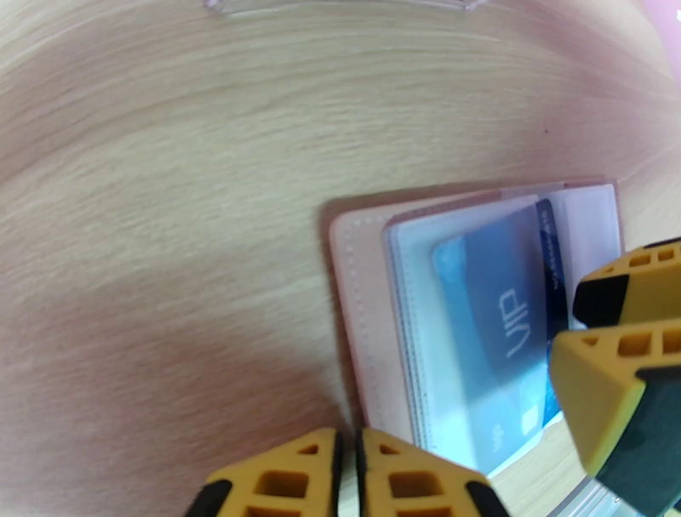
Is the wallet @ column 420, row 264 on the gripper's line, within 28mm? Yes or no?
No.
Do you need to move left to be aligned with the blue credit card @ column 493, row 275? Yes or no?
No.
What's the forward offset of the blue credit card @ column 493, row 275 from the fingertips along the tool axis?
28mm.
Quick check: fingertips to the wallet, along the approach axis, how far?
22mm.
